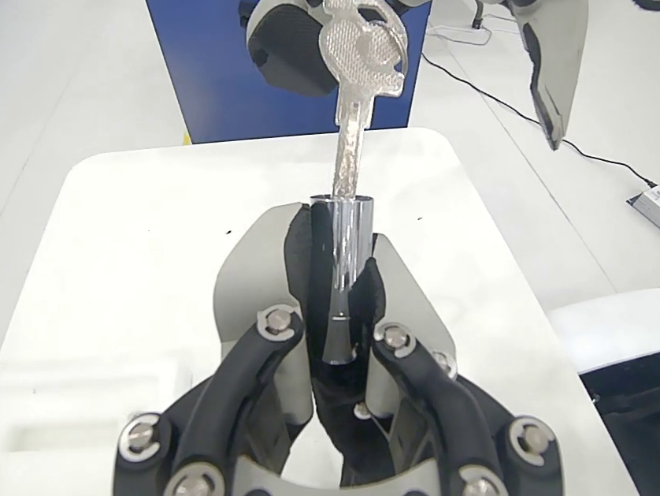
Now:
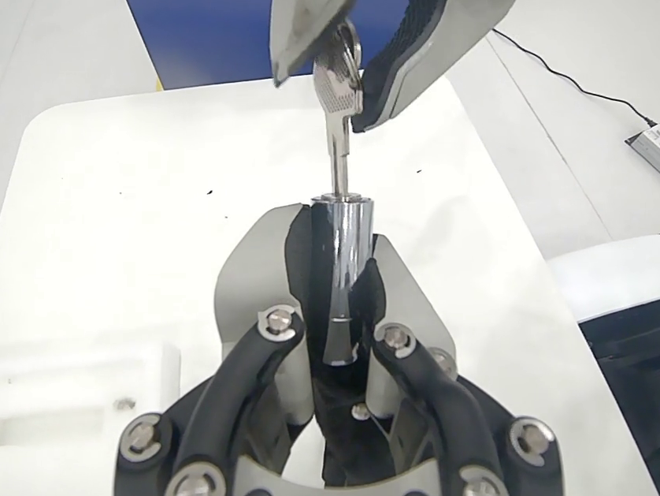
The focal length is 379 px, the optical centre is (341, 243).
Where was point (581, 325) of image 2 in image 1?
[583, 376]
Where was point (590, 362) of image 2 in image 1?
[584, 398]
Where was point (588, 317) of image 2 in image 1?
[591, 368]
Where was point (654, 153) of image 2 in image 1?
[656, 212]
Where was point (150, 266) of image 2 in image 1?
[171, 295]
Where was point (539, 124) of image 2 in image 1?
[542, 185]
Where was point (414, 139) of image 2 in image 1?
[416, 191]
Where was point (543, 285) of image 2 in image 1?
[537, 323]
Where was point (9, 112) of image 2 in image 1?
[45, 162]
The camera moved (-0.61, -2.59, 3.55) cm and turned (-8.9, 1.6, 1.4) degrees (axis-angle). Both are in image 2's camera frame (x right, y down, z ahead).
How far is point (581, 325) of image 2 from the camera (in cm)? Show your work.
Same point in image 1: (583, 376)
Lens distortion: too large to triangulate
Depth ≈ 66.1 cm
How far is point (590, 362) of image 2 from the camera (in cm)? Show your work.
Same point in image 1: (584, 398)
Lens distortion: too large to triangulate
Depth ≈ 36.2 cm
